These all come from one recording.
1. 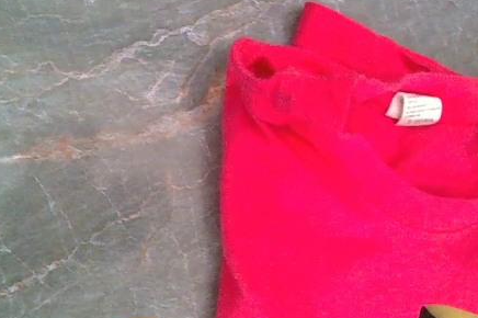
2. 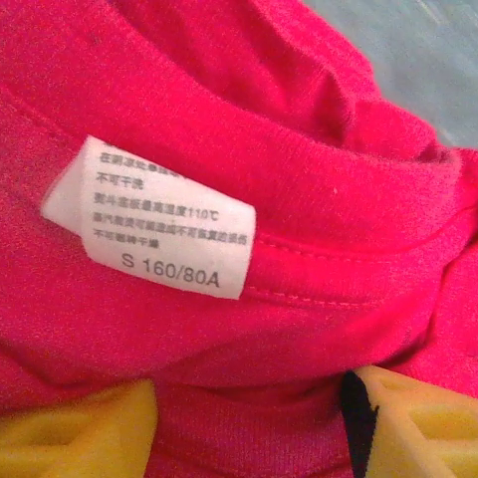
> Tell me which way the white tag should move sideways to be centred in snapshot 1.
left
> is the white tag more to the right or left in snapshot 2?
left
